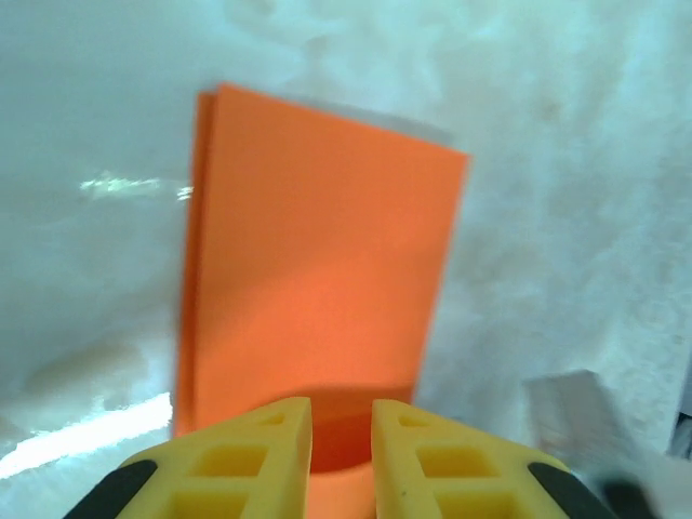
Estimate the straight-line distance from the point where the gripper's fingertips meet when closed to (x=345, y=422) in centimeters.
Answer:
5.8

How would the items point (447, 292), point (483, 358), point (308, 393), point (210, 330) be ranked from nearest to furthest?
point (210, 330), point (308, 393), point (447, 292), point (483, 358)

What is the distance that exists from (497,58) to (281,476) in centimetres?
16.9

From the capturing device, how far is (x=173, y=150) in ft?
0.335

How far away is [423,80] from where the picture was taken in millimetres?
145

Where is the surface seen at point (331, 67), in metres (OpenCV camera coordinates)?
(-0.002, -0.057, 0.123)

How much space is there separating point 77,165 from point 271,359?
7.0 cm

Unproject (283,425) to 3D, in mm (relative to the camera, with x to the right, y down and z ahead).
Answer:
(-10, 29, 76)

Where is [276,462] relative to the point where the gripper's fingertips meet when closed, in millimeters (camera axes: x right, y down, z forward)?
(-10, -4, -30)

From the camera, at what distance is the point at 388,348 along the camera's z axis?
0.153 meters

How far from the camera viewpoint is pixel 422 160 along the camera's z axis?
0.144m

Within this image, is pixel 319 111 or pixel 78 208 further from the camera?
pixel 319 111

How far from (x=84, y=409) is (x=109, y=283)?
32 mm

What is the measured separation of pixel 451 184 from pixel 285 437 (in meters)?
0.114

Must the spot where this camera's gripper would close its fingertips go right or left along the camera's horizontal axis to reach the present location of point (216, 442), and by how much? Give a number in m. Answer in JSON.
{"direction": "left", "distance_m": 0.021}

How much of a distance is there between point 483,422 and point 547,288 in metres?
0.080

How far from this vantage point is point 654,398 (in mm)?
418

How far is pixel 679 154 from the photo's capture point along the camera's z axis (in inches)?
12.41

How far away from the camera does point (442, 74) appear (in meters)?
0.150

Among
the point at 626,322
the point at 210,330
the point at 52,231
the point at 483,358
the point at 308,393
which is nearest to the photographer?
the point at 52,231

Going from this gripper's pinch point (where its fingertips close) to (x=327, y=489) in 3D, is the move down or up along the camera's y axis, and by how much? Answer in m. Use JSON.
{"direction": "down", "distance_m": 0.047}

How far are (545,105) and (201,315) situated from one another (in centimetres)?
17.6

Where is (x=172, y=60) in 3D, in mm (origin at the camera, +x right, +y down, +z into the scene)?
(-39, -47, 98)

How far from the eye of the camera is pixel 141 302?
0.105 meters

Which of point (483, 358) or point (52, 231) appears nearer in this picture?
point (52, 231)

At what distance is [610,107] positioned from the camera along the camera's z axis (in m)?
0.232
